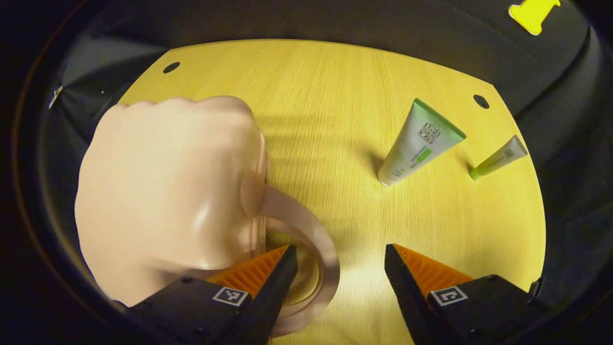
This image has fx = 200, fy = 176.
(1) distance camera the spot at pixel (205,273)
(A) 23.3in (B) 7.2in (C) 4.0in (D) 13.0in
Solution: (C) 4.0in
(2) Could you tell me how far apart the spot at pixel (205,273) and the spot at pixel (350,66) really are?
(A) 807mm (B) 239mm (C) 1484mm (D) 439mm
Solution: (D) 439mm
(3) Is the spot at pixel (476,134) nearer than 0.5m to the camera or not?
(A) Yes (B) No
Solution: (A) Yes
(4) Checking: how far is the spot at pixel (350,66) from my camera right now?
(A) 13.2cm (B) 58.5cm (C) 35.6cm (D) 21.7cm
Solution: (C) 35.6cm
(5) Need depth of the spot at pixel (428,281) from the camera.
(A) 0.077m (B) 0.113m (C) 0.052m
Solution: (A) 0.077m
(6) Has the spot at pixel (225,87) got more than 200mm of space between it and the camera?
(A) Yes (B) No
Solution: (A) Yes
